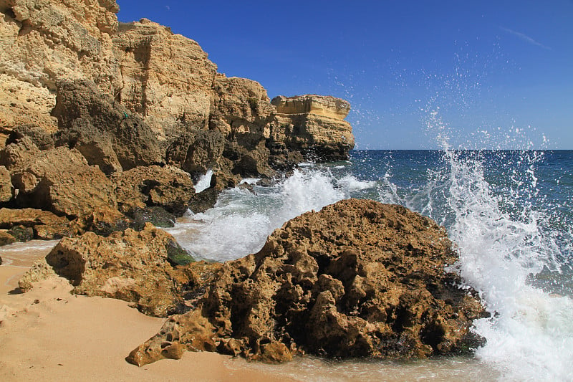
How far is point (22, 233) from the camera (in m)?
5.125
